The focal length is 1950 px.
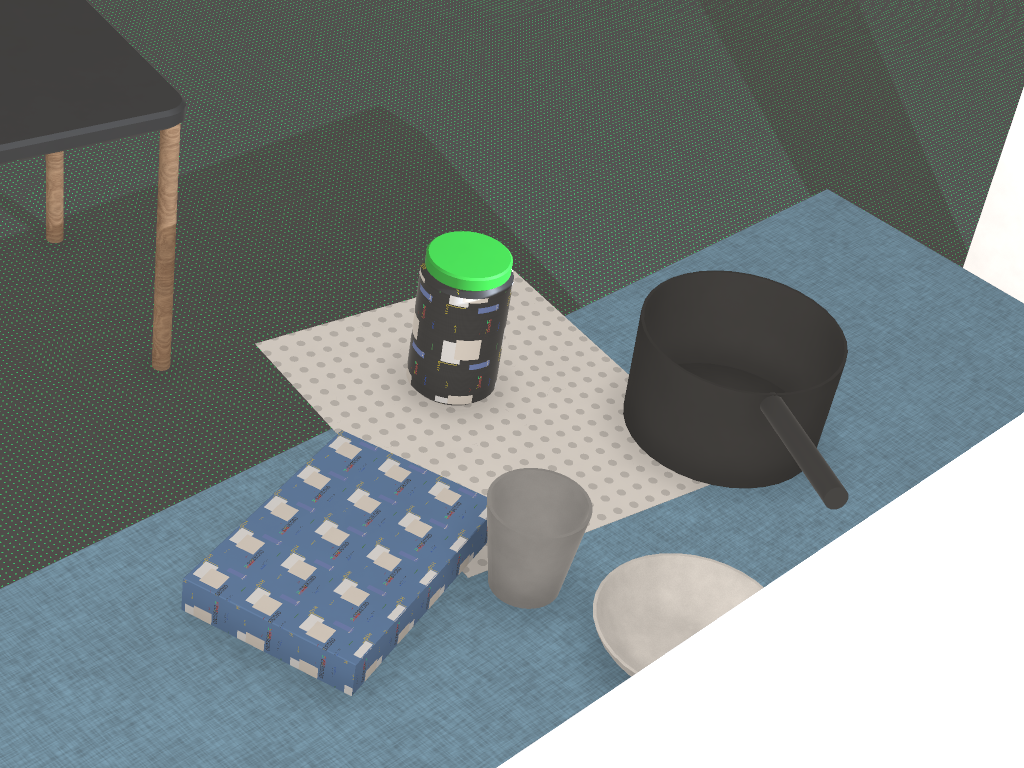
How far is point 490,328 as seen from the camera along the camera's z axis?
72.37 inches

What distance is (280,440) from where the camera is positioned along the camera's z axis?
2.900 m

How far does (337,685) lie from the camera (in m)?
1.571

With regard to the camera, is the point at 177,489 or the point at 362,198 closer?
the point at 177,489

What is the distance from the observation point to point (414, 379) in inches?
74.30

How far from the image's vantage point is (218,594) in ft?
5.211

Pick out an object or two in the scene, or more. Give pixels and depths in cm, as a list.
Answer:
- pot (739,354): 198.7 cm
- box (340,561): 164.0 cm

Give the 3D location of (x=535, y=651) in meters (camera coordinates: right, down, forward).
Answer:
(0.020, 0.225, 1.640)

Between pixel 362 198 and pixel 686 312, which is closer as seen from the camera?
pixel 686 312

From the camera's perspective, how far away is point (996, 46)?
4.319m

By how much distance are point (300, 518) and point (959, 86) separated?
281.1 cm

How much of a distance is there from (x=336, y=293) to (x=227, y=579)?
1646mm

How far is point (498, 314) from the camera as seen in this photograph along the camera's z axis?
1835mm

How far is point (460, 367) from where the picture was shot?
1.855 meters

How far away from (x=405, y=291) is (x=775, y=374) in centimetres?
135.5

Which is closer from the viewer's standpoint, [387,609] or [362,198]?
[387,609]

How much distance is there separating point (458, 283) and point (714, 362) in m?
0.330

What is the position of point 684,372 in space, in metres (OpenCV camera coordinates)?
(0.158, -0.011, 1.790)
